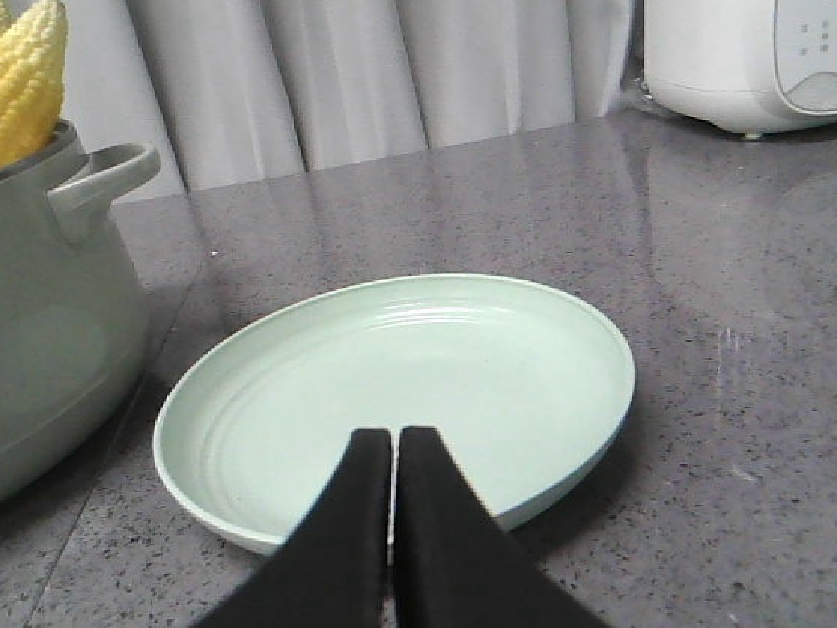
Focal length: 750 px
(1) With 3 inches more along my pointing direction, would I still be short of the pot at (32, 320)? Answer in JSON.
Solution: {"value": true}
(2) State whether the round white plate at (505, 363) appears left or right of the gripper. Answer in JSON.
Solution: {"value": "right"}
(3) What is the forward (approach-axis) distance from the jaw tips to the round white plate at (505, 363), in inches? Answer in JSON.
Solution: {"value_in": 8.3}
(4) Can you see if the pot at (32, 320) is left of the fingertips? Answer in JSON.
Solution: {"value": true}
